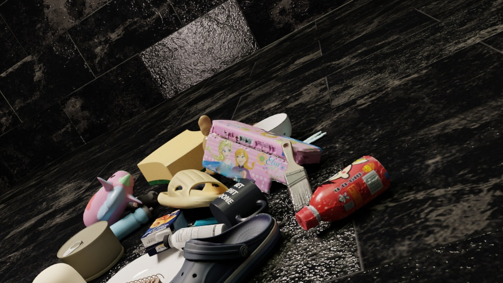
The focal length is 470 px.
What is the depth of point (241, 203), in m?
0.777
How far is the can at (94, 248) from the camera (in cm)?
103.6
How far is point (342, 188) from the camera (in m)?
0.654
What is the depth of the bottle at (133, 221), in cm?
112.2
